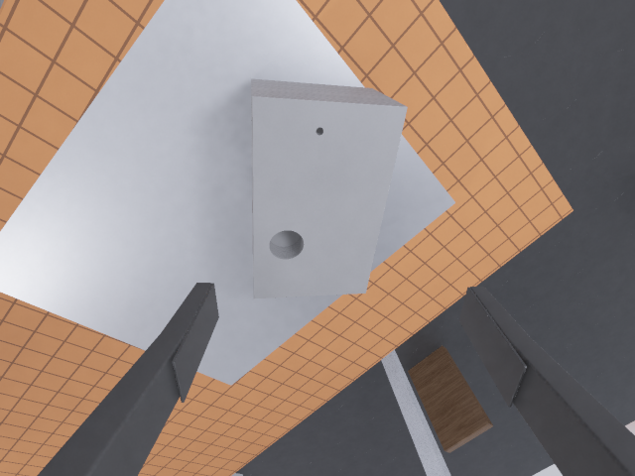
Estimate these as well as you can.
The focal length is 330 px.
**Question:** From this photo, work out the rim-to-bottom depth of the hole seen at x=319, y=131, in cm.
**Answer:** 0.6

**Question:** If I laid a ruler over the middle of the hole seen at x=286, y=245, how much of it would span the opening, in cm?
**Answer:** 2.9

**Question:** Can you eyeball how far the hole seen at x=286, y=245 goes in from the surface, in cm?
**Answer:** 1.9

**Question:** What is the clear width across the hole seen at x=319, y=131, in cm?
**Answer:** 0.5

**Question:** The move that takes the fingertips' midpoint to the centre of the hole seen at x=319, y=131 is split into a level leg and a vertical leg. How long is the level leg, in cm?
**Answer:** 3.4

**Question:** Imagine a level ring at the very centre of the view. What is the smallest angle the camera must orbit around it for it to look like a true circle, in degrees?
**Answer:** 34

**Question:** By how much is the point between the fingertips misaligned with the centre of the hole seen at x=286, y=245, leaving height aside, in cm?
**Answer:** 6.2

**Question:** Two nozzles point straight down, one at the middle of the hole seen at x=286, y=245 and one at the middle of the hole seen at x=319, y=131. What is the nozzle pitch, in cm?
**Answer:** 9.5

